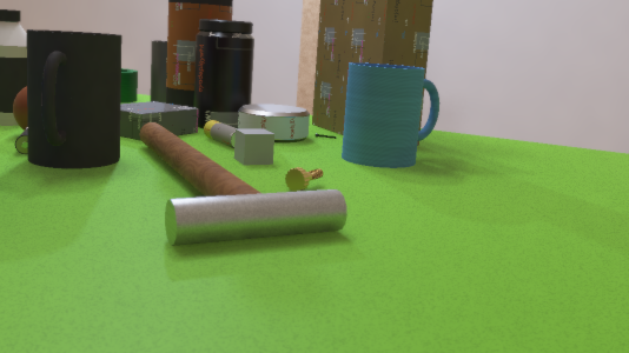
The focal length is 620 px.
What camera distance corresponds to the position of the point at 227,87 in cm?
74.9

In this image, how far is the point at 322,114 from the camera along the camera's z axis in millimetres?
841

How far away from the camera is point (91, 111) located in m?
0.52

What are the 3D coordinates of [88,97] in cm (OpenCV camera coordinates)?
(-19.0, -6.7, 51.5)

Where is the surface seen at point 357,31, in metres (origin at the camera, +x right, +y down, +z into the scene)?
(0.052, -0.177, 0.751)

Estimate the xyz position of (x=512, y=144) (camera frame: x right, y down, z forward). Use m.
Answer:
(0.258, -0.043, 0.822)

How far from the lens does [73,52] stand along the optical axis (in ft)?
1.64

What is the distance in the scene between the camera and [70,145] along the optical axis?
1.697 feet

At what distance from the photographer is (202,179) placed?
17.62 inches

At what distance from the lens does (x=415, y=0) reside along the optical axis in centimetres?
70.7

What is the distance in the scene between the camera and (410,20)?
71.1 cm

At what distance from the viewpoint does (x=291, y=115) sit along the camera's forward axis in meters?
0.71
